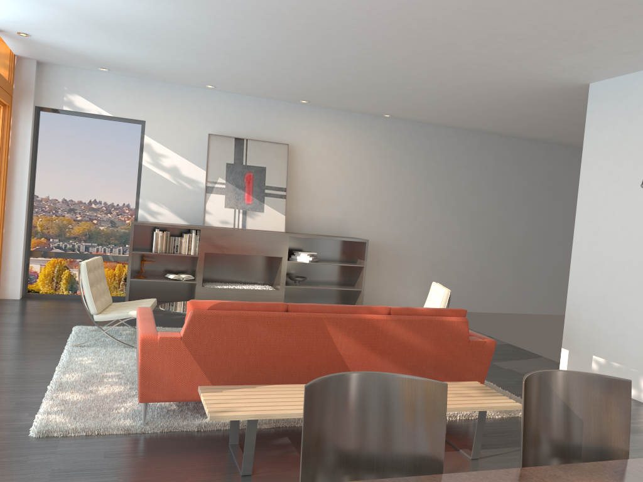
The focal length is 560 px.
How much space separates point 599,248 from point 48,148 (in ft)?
22.8

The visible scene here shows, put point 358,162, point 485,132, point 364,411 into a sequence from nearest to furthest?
point 364,411 < point 358,162 < point 485,132

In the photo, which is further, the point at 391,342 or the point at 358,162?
the point at 358,162

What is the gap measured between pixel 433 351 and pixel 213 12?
3.41 meters

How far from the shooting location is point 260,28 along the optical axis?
520 centimetres

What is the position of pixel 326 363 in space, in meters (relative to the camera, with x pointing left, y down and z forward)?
(-0.04, 0.88, 3.82)

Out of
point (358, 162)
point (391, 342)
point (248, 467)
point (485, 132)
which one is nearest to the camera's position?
point (248, 467)

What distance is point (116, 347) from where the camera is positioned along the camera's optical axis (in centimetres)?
528

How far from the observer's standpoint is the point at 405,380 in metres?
1.80

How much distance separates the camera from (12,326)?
588 cm

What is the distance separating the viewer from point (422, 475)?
1756 millimetres

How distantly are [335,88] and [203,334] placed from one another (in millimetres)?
4730

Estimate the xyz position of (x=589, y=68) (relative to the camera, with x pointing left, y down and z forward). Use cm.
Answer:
(-266, -166, 552)

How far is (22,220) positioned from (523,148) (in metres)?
8.12

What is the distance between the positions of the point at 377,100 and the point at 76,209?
444cm

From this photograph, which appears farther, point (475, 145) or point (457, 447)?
point (475, 145)

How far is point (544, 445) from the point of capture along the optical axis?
1.99 m

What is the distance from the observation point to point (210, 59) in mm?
6437

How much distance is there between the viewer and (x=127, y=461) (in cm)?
309

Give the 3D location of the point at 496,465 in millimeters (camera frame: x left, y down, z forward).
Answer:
(-1091, 1434, 3472)

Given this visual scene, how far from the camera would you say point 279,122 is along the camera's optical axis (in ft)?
27.9

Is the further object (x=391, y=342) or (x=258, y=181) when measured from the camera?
(x=258, y=181)

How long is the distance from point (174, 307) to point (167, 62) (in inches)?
126
